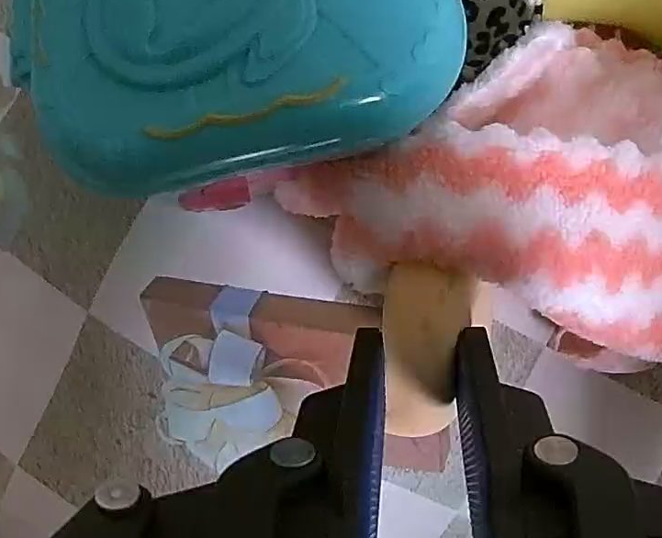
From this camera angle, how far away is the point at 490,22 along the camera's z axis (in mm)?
125

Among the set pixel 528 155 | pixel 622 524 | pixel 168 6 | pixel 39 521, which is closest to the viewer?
pixel 622 524

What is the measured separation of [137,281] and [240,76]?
103mm

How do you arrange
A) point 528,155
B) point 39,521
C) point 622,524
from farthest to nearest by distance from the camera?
point 39,521
point 528,155
point 622,524

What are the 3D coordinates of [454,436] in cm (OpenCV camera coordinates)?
(3.8, 5.4, 17.0)

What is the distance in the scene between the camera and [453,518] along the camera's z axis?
17.0 centimetres

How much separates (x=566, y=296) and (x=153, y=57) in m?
0.10

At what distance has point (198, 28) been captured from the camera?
8.5cm

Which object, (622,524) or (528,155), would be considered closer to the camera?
(622,524)

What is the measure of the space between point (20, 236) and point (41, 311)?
26 mm

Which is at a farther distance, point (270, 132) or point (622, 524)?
point (270, 132)

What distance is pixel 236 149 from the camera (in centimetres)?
9.3

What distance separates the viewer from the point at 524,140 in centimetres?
11.5

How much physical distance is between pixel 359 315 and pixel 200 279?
5.0 centimetres

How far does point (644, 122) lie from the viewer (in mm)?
124

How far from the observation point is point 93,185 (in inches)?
3.77

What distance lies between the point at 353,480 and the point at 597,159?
87mm

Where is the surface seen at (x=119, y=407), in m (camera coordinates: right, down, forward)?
(-0.069, 0.046, 0.171)

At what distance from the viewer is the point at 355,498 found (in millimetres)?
76

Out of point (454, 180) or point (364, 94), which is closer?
point (364, 94)

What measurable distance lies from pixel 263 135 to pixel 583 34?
0.330 ft

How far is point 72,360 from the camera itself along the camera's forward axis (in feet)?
0.56

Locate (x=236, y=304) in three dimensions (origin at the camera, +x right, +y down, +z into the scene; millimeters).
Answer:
(-29, 11, 172)
